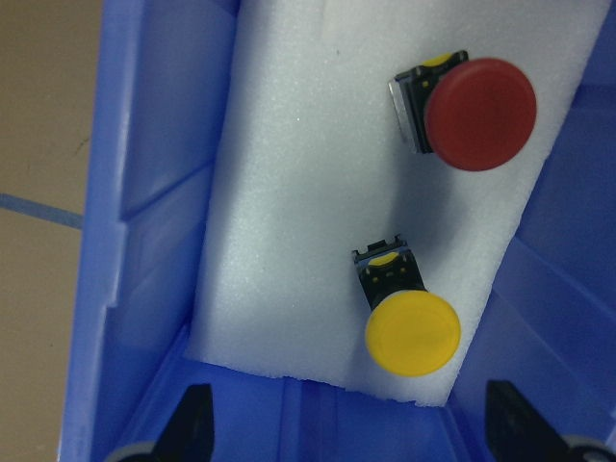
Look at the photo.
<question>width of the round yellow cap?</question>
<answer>Approximately 1.5 inches</answer>
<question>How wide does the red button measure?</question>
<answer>Approximately 1.5 inches</answer>
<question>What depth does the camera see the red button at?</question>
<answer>Approximately 5.9 inches</answer>
